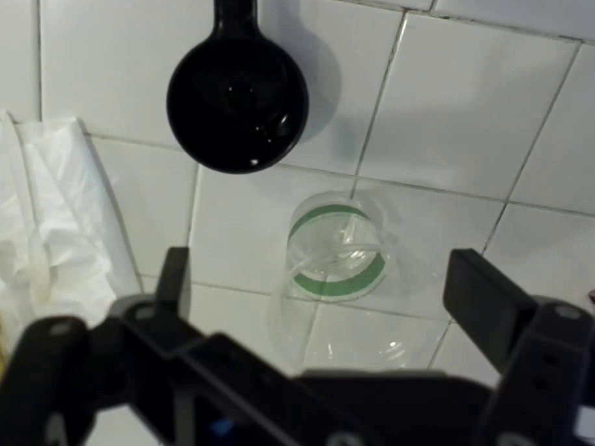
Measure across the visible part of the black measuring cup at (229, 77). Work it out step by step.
True size: about 7.0 cm
Edge pixels: (166, 107), (286, 51)
Size in pixels = sqrt((286 - 166)^2 + (107 - 51)^2) = 132 px
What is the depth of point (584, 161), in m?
0.33
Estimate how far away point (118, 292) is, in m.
0.38
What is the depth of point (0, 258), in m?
0.37
